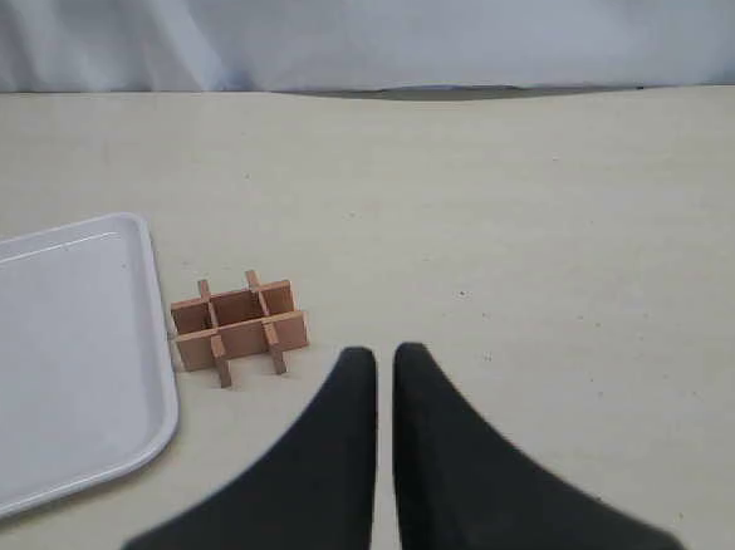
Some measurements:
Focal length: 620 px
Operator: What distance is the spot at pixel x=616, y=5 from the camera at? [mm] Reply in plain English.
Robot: 597 mm, roughly.
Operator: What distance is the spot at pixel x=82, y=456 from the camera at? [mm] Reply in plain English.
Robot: 334 mm, roughly.
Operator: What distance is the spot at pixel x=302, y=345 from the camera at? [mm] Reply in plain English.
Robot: 381 mm, roughly.
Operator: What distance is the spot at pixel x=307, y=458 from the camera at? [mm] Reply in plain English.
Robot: 77 mm, roughly.
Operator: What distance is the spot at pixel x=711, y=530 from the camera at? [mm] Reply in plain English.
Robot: 284 mm, roughly.
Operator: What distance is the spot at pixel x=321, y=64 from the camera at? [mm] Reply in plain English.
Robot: 684 mm, roughly.
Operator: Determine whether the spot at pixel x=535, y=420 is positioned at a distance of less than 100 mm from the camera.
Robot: No
